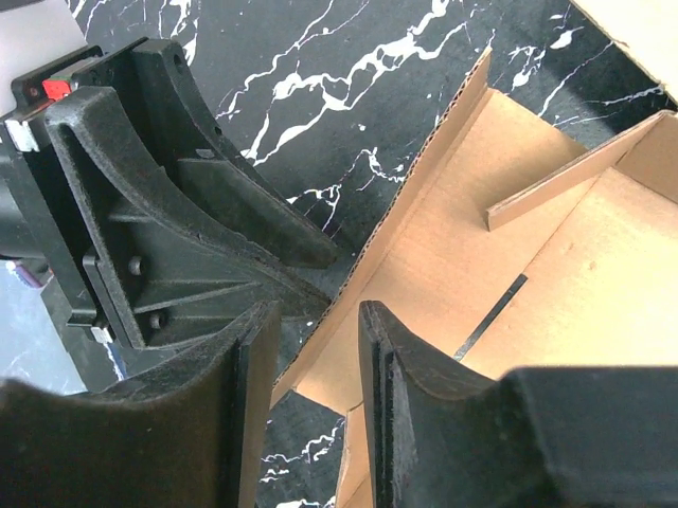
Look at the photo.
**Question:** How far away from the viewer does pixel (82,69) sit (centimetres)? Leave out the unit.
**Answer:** 13.0

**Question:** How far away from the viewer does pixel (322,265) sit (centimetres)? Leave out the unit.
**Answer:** 21.1

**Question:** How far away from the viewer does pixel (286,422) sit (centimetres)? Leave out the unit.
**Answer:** 27.1

